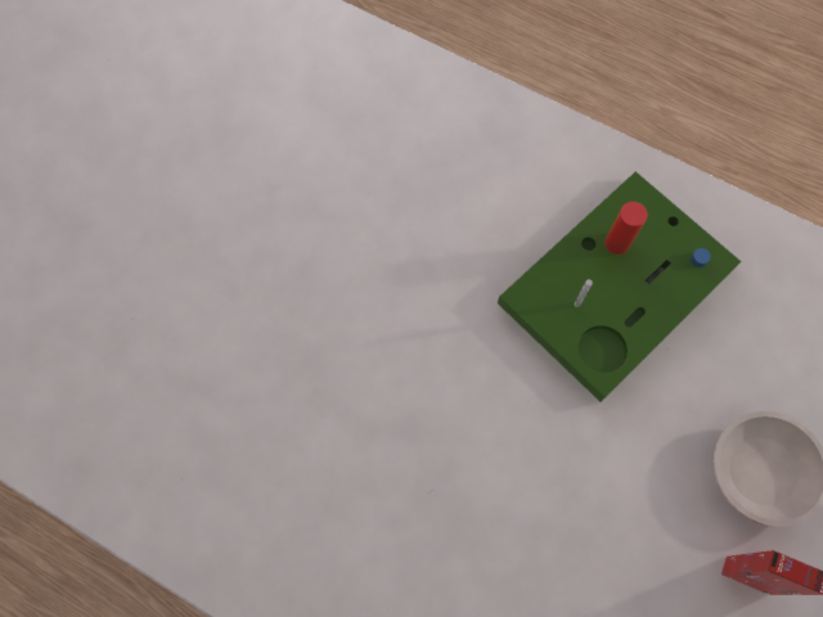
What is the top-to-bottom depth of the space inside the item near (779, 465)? about 1.9 cm
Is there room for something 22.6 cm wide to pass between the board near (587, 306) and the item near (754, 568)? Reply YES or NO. NO
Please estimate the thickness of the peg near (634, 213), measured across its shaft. about 2.3 cm
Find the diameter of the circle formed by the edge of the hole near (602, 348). about 4.3 cm
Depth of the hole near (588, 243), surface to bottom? about 0.8 cm
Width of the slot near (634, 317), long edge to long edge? about 0.8 cm
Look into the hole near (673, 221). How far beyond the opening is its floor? about 1.2 cm
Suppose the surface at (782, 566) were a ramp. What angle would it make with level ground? about 0 degrees
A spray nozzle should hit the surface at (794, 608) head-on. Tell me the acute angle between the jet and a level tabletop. about 90 degrees
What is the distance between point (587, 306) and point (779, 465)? about 21.1 cm
